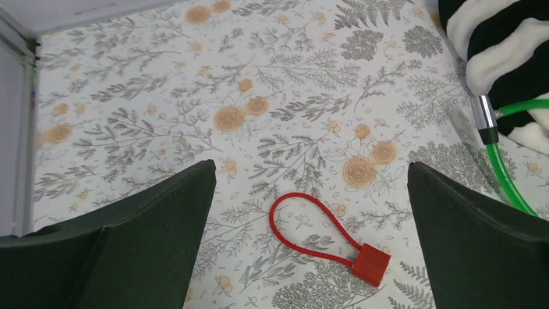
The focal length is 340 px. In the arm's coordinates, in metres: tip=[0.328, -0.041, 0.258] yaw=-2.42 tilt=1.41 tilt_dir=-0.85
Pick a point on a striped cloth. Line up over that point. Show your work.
Striped cloth: pixel (547, 37)
Spot straight below the gripper: (321, 257)
Gap right in the picture ≈ 0.293 m
Gap up in the picture ≈ 0.253 m
Picture right, in the arm's axes = (cos(yaw), sin(yaw)) = (cos(-2.42), sin(-2.42)) = (-0.751, -0.661)
Picture up, in the arm's axes = (-sin(yaw), cos(yaw)) = (0.661, -0.751)
Move = gap right × picture right + gap up × picture up = 0.293 × (-0.751, -0.661) + 0.253 × (0.661, -0.751) = (-0.053, -0.384) m
Target = tip + move = (0.328, -0.041) + (-0.053, -0.384) = (0.275, -0.425) m
Length of the move = √((-0.053)² + (-0.384)²) = 0.388 m
Lined up to begin with (within 0.02 m)? 0.388 ≥ 0.02, so no
